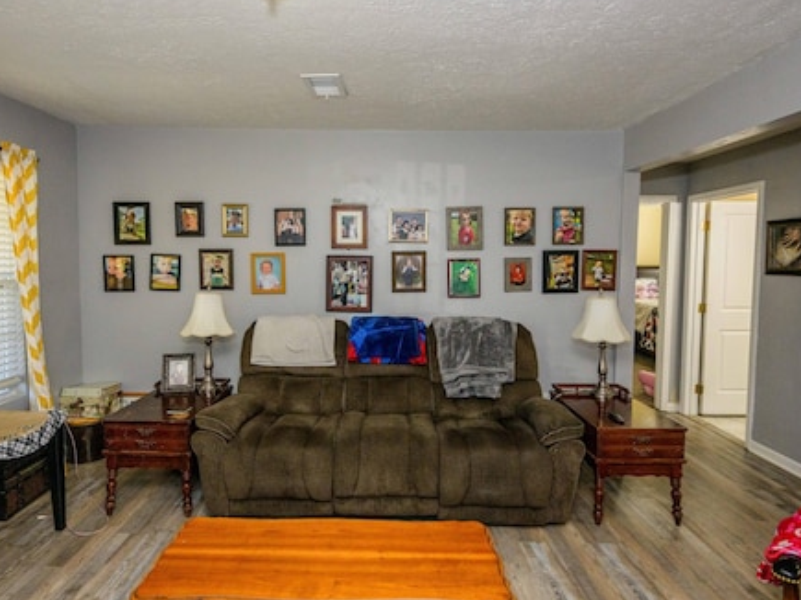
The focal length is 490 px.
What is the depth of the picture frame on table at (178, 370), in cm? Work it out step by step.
Opposite edges: (177, 353), (177, 392)
Real size ≈ 26.6 cm
Size in pixels = 392 − 353 = 39 px
Distance from the camera = focal length × real size / size in pixels = 490 × 26.6 / 39 = 334.2 cm
